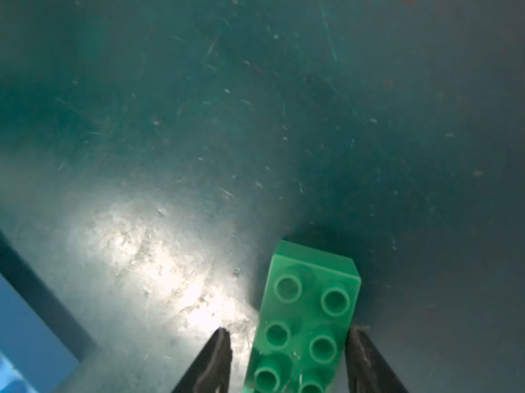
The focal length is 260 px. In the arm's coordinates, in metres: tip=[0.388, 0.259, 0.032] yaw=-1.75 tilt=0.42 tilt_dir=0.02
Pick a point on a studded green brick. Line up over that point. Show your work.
Studded green brick: pixel (314, 290)
Spot straight below the gripper: (279, 346)
Offset right in the image ≈ 0.012 m
Offset up in the image ≈ 0.022 m
Image right, in the arm's axes = (cos(yaw), sin(yaw)) = (cos(-1.75), sin(-1.75)) = (-0.178, -0.984)
Image up, in the arm's axes = (-sin(yaw), cos(yaw)) = (0.984, -0.178)
Move = offset right * image right + offset up * image up = 0.012 * (-0.178, -0.984) + 0.022 * (0.984, -0.178) = (0.020, -0.016) m
Goal = tip + move = (0.388, 0.259) + (0.020, -0.016) = (0.408, 0.243) m
Length of the move = sqrt(0.020^2 + (-0.016)^2) = 0.026 m
Lined up already (within 0.02 m)? 0.026 >= 0.02, so no
